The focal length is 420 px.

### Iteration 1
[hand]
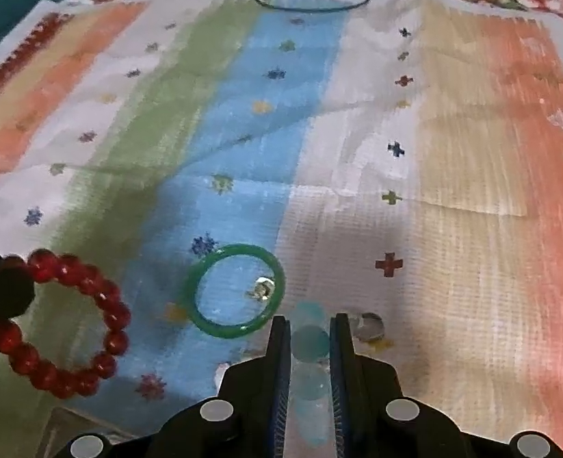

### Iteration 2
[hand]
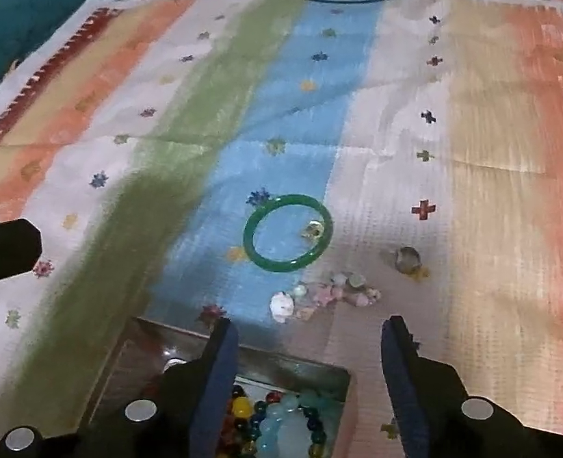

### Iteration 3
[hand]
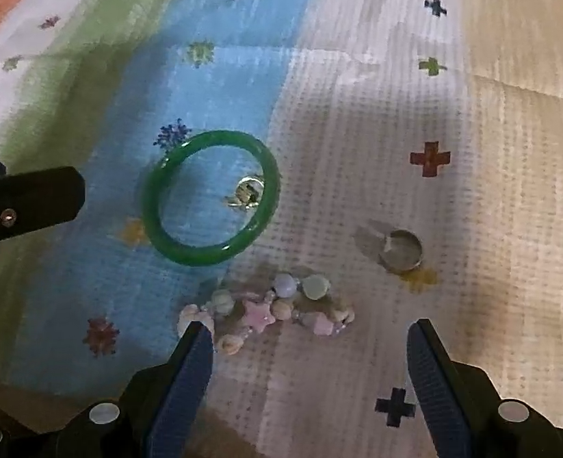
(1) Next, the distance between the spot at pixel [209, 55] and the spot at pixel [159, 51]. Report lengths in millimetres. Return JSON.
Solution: {"estimate_mm": 41}
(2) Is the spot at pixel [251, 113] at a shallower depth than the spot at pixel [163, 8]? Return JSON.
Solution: {"estimate": true}
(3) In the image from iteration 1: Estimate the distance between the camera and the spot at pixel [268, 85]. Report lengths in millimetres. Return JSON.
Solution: {"estimate_mm": 434}
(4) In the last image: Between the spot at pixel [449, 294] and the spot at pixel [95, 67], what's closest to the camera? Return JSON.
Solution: {"estimate": "spot at pixel [449, 294]"}
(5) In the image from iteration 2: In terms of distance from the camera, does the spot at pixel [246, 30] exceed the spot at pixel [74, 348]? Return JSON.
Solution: {"estimate": true}
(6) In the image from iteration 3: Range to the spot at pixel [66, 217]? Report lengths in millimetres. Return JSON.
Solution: {"estimate_mm": 126}
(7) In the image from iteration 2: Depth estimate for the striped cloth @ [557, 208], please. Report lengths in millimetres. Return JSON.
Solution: {"estimate_mm": 297}
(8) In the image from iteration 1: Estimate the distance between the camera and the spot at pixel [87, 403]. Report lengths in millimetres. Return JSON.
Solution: {"estimate_mm": 249}
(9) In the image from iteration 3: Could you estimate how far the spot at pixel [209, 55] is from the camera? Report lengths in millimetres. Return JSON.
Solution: {"estimate_mm": 245}
